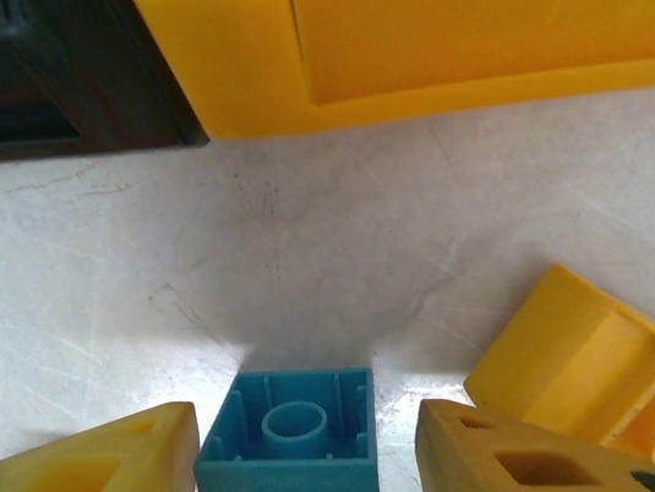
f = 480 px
From the lens, the upturned blue lego seen at <293, 466> is about 0.078 meters away.
The estimated depth of the yellow lego seen at <579, 356> from the camera is 0.085 meters.
Of the spot at <17, 147> and the spot at <508, 118>, the one sitting further away is the spot at <508, 118>.
Looking at the spot at <282, 365> and the spot at <642, 362>, what sits nearer the lens is the spot at <642, 362>.
